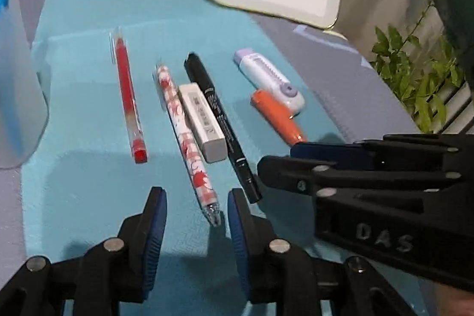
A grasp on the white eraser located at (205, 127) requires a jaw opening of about 18 mm.
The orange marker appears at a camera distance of 196 mm.
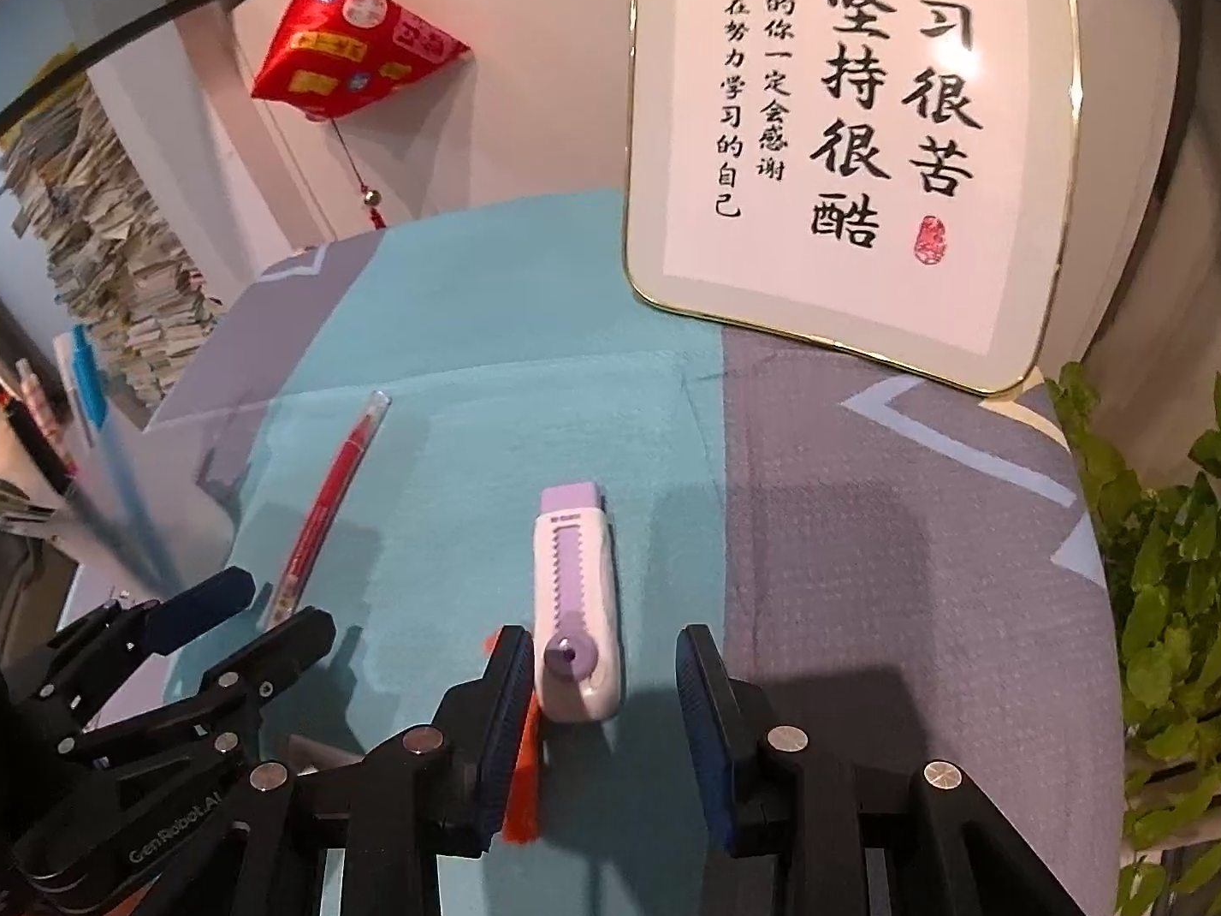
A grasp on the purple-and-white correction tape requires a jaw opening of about 24 mm.
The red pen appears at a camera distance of 215 mm.
